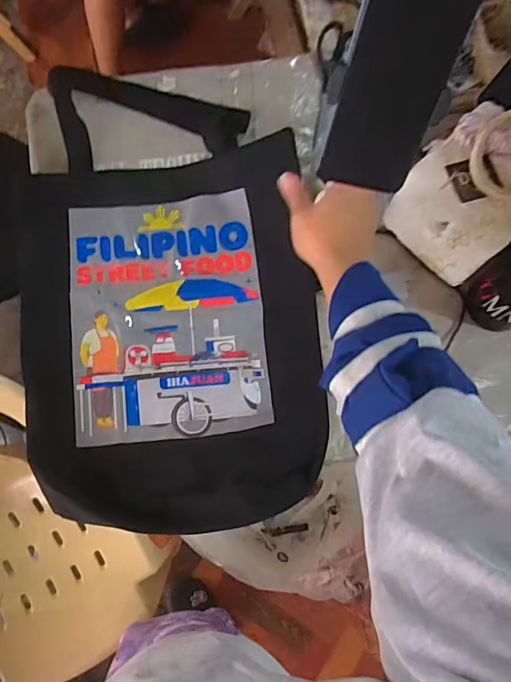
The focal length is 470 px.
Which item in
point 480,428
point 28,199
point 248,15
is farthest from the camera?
point 248,15

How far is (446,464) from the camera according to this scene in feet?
0.919

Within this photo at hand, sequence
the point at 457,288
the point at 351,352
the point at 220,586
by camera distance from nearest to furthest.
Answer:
the point at 351,352 < the point at 457,288 < the point at 220,586

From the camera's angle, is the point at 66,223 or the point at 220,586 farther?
the point at 220,586

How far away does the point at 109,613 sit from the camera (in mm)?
758

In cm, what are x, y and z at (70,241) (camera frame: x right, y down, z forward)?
(-25.6, -13.1, 64.4)

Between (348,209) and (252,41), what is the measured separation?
1.715m

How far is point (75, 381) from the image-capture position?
0.579 metres

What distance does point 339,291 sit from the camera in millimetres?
455

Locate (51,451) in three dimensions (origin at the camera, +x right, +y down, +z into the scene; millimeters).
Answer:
(-247, 134, 524)

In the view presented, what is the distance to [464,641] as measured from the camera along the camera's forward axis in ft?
0.628

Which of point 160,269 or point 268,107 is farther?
point 268,107

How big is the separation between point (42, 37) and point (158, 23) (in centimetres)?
44.2

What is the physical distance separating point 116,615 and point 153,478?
404 millimetres

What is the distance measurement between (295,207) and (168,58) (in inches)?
72.50

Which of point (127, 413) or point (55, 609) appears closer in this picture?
point (127, 413)

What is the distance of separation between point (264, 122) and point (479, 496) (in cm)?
63.2

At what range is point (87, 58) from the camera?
184.6 cm

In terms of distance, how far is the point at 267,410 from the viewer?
598mm

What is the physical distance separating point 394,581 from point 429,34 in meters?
0.365

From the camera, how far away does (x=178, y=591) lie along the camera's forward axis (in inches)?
45.25

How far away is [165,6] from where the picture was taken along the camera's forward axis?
6.382 ft

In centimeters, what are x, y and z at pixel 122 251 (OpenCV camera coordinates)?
(-18.7, -11.8, 65.7)
